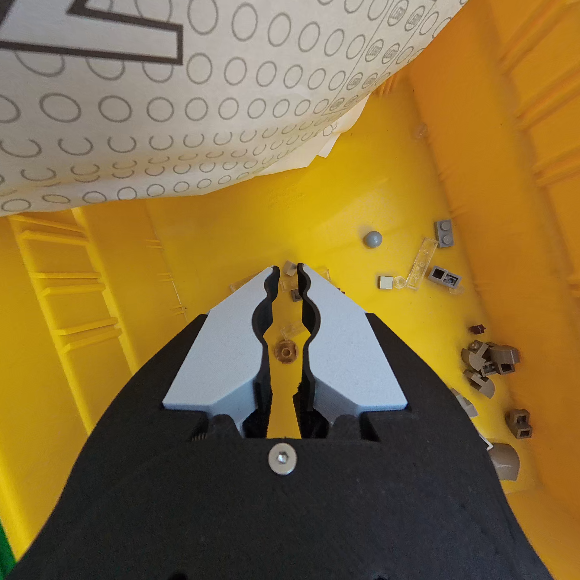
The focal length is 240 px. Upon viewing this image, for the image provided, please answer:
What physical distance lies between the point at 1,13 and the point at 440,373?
201 mm

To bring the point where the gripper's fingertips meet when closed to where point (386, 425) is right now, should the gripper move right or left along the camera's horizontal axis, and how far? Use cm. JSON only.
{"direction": "right", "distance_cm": 2.4}

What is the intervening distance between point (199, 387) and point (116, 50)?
75 mm

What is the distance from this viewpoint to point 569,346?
10.7 cm

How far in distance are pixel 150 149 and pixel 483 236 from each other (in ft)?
0.510

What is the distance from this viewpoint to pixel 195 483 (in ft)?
0.154

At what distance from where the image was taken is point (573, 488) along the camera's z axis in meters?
0.128

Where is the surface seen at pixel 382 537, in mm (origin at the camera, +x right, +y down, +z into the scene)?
(15, 41, 40)

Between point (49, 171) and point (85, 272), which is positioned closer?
point (49, 171)

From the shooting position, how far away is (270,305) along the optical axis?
4.13 inches

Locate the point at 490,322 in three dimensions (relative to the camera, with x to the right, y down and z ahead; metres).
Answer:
(0.120, 0.019, 0.146)

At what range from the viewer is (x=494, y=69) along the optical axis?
0.098 meters

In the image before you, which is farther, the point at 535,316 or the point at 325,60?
the point at 535,316

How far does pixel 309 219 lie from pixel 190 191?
0.079 metres

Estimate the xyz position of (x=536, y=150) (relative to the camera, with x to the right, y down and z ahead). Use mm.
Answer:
(95, -54, 94)

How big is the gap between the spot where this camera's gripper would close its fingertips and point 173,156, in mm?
91

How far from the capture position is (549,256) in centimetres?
10.2

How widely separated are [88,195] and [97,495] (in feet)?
0.255

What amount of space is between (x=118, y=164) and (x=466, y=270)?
0.175 meters

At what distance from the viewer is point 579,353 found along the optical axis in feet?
0.340

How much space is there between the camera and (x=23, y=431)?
77 millimetres

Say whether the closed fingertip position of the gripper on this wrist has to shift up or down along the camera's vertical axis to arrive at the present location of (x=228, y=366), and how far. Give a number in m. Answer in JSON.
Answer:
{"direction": "down", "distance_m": 0.038}

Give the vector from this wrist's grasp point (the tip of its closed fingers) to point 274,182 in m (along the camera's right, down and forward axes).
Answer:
(-0.009, -0.055, 0.003)

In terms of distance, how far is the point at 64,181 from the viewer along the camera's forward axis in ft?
0.211

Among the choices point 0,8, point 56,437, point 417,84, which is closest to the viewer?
point 0,8

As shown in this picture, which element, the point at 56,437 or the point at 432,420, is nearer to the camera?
the point at 432,420

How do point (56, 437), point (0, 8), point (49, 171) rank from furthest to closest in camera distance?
point (56, 437)
point (49, 171)
point (0, 8)
